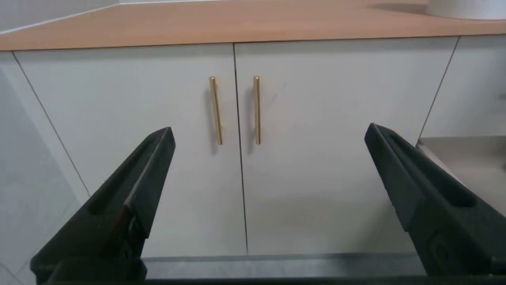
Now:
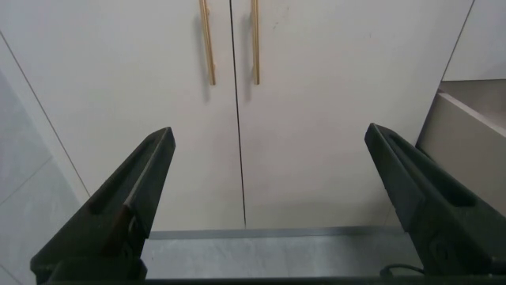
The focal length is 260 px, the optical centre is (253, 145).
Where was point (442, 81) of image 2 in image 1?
[420, 137]
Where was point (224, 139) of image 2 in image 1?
[228, 182]
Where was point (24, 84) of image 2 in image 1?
[55, 139]
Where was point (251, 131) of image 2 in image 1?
[253, 176]
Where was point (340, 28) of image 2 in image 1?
[330, 97]
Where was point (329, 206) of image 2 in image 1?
[323, 235]
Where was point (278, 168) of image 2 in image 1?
[277, 205]
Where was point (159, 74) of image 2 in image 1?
[173, 132]
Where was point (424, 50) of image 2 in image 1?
[404, 113]
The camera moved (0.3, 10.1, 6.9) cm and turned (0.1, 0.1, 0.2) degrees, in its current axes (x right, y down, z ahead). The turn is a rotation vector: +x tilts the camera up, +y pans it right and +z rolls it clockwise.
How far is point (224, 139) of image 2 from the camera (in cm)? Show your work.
In image 1: (228, 182)
Lens distortion: small
Corrected for the turn = (228, 182) rotated by (-0.1, -0.1, -0.2) degrees = (228, 183)
Shift in y = 183 − 139 = 44 px
Pixels from centre = 183 − 145 = 38 px
Depth = (focal length × move down − pixels from centre × move ahead) ÷ shift = (260 × 10.1 − 38 × 6.9) ÷ 44 = (2626 − 262.2) ÷ 44 = 2363.8 ÷ 44 = 53.7 cm
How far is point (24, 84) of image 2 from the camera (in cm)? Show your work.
In image 1: (55, 139)
Lens distortion: too large to triangulate
Depth by eye ≈ 46.4 cm
